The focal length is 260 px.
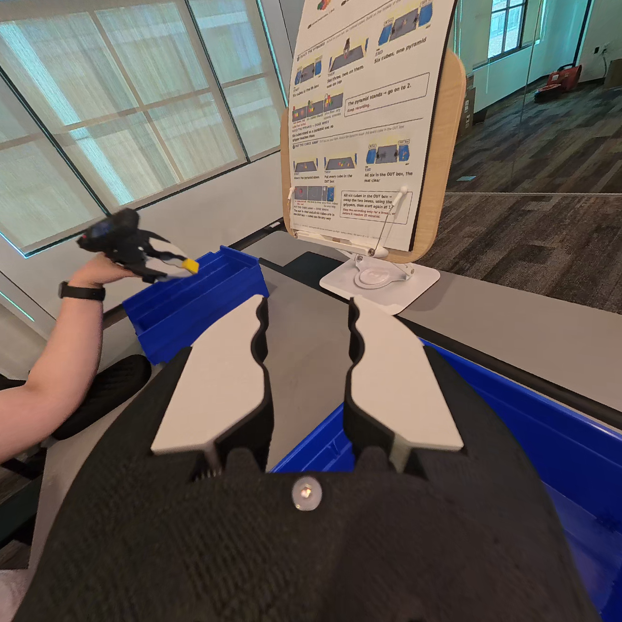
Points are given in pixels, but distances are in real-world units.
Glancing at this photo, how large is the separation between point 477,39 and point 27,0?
5919mm

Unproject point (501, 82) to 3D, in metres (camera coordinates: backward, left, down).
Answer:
(-4.925, -3.586, -4.320)

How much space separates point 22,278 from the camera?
218.1cm

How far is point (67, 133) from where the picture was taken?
211.8cm

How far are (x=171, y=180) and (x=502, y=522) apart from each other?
3.258m

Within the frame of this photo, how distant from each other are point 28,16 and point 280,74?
2.032 meters

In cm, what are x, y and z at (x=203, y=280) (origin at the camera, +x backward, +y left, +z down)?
(-71.6, 29.5, -8.4)

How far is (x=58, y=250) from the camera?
7.408 feet

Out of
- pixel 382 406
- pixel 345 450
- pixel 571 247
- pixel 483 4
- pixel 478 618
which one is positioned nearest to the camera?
pixel 478 618

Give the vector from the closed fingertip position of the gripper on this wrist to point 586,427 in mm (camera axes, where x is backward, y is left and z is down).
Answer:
(-43, -200, 91)

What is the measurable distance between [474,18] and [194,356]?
6.818 m

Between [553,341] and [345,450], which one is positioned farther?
[553,341]

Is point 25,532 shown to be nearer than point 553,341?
No

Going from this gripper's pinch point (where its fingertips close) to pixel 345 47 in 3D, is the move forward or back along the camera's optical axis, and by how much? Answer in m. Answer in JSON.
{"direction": "forward", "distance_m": 0.218}

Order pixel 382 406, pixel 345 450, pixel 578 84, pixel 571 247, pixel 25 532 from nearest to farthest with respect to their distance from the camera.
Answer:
pixel 382 406
pixel 345 450
pixel 25 532
pixel 571 247
pixel 578 84

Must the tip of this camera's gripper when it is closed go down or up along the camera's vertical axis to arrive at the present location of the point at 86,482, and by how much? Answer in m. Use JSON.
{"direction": "down", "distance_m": 0.043}

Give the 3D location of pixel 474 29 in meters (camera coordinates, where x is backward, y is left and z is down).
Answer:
(-4.280, -2.686, -4.609)

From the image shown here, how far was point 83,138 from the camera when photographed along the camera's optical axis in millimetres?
2174

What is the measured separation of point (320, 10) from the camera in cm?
39.9

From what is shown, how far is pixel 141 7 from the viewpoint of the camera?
84.11 inches

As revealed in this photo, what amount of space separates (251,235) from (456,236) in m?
2.303

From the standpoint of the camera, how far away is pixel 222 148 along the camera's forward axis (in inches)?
110.77

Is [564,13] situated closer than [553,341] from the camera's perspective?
No

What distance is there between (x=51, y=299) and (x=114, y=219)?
2757 millimetres

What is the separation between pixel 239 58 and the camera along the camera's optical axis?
265.5 cm

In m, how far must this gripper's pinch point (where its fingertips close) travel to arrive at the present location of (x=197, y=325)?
0.463

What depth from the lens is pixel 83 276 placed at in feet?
1.606
